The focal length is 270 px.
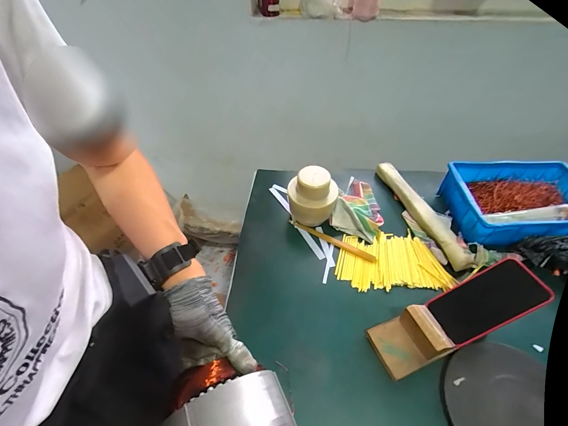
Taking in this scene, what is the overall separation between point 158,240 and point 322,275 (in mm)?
342

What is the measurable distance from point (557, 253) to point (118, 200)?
0.769 metres

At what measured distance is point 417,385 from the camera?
1.424ft

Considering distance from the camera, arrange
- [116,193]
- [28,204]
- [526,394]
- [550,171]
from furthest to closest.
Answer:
[550,171]
[526,394]
[116,193]
[28,204]

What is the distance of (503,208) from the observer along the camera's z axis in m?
0.630

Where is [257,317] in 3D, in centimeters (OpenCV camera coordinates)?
(-5.1, 20.1, 52.6)

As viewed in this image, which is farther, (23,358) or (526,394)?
(526,394)

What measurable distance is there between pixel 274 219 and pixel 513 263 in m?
0.457

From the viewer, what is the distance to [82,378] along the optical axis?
0.896 ft

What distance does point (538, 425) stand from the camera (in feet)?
1.289

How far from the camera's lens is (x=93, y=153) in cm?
32.5

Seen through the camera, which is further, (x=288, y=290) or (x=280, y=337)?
(x=288, y=290)

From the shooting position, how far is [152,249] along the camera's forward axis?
1.158ft

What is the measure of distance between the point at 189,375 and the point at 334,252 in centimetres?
36.7

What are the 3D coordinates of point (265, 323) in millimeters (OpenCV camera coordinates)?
(-37, 209, 519)

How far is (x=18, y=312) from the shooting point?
0.537 ft

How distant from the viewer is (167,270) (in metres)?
0.335

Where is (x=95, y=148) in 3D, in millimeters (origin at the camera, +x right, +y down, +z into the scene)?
(-225, -77, 324)

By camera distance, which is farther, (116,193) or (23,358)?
(116,193)

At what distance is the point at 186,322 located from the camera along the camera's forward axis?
33.4cm

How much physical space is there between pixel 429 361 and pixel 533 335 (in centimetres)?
20.0

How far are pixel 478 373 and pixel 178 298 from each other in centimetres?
47.4

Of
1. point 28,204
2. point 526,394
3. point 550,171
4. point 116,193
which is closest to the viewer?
point 28,204
